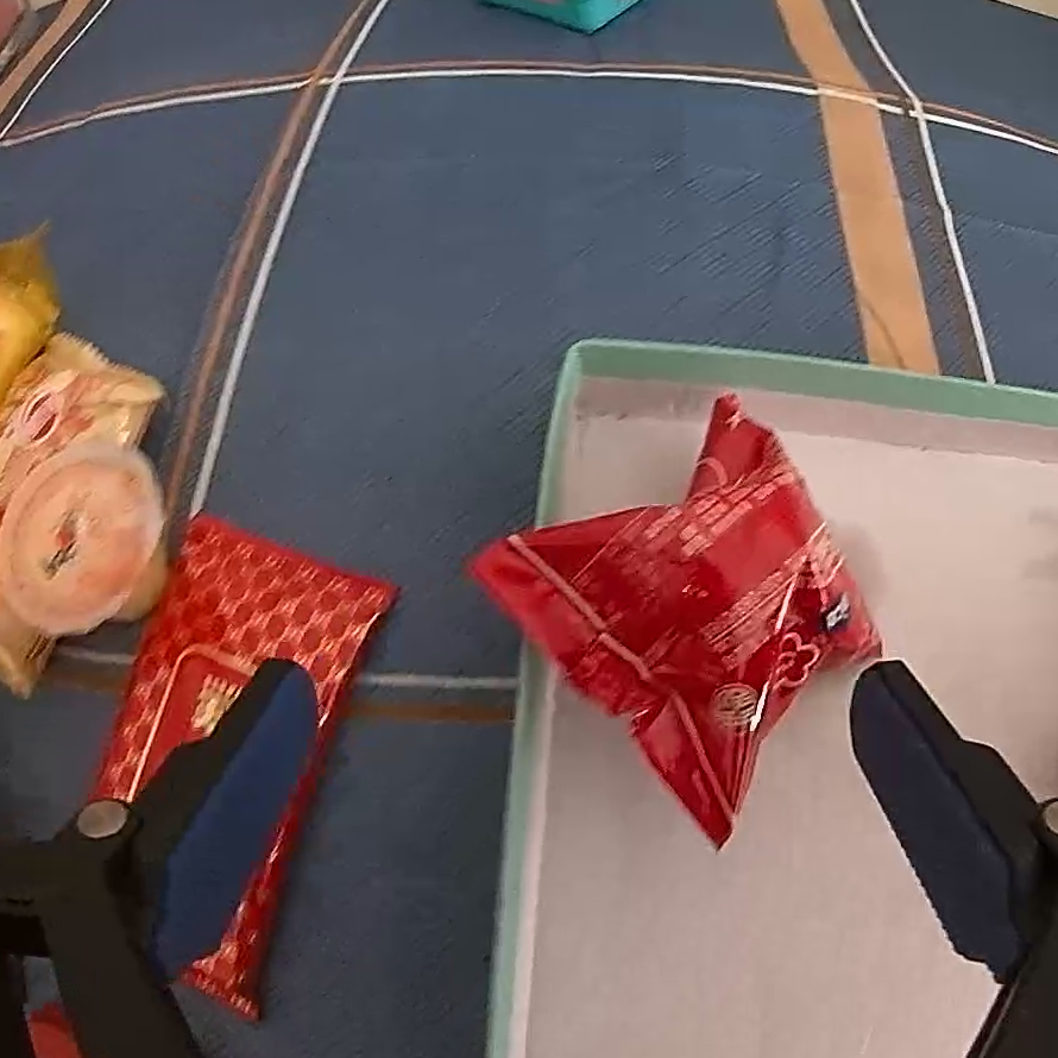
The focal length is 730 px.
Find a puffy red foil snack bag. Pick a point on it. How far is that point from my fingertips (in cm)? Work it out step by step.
Where the fingertips would meet: at (576, 660), depth ≈ 13.1 cm
Puffy red foil snack bag: at (691, 616), depth ≈ 12.6 cm
Forward = object depth − fingertip depth = 12.6 − 13.1 = -0.5 cm
Right of the fingertips ≈ 2.0 cm
Down from the fingertips ≈ -0.9 cm
Distance = √(forward² + right² + down²) = √((-0.5)² + 2.0² + (-0.9)²) = 2.2 cm
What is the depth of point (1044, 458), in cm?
19.0
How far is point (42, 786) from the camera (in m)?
0.144
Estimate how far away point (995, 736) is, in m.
0.159
